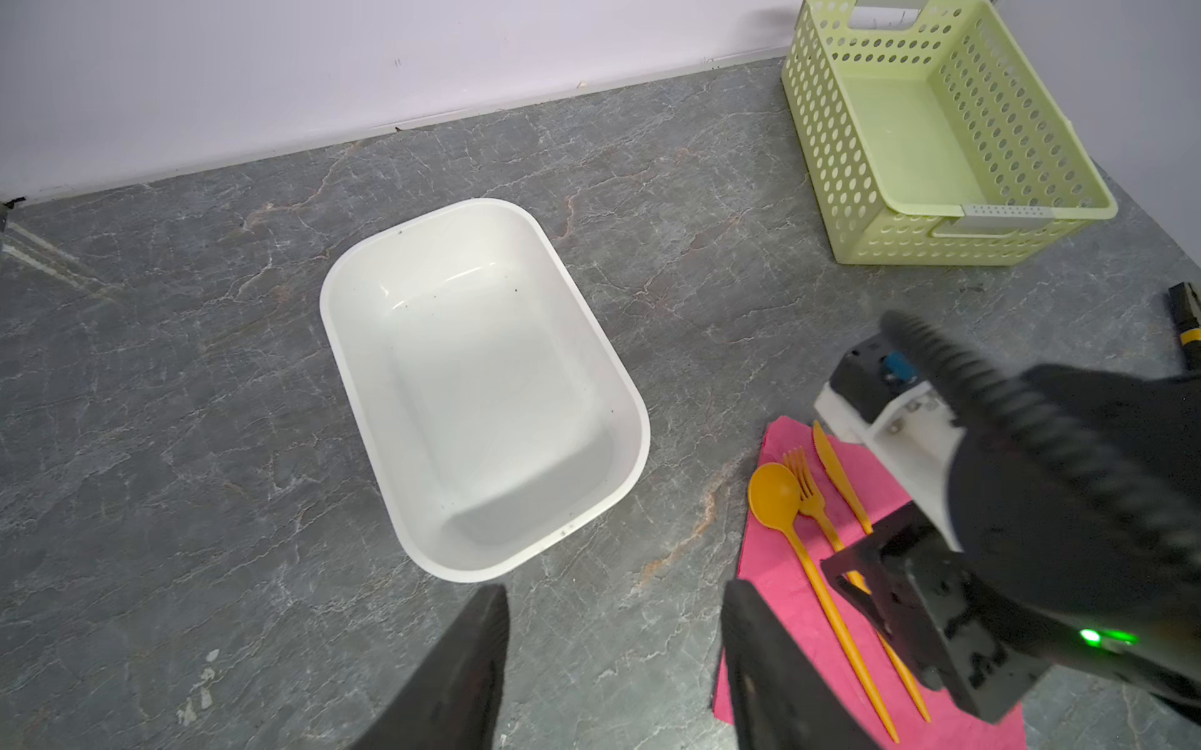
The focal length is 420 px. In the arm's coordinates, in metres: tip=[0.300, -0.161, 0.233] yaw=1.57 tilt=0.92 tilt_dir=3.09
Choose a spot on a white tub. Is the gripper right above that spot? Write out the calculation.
White tub: at (480, 390)
Spot straight below the gripper: (584, 598)
Gap right in the picture ≈ -0.085 m
Gap up in the picture ≈ 0.140 m
Picture right, in the arm's axes = (cos(yaw), sin(yaw)) = (cos(1.57), sin(1.57)) = (0.001, 1.000)
Picture up, in the arm's axes = (-sin(yaw), cos(yaw)) = (-1.000, 0.001)
Move = gap right × picture right + gap up × picture up = -0.085 × (0.001, 1.000) + 0.140 × (-1.000, 0.001) = (-0.140, -0.085) m
New position = tip + move = (0.300, -0.161) + (-0.140, -0.085) = (0.160, -0.246) m
Distance to move = √((-0.140)² + (-0.085)²) = 0.164 m
Lined up (within 0.02 m)? 0.164 ≥ 0.02, so no
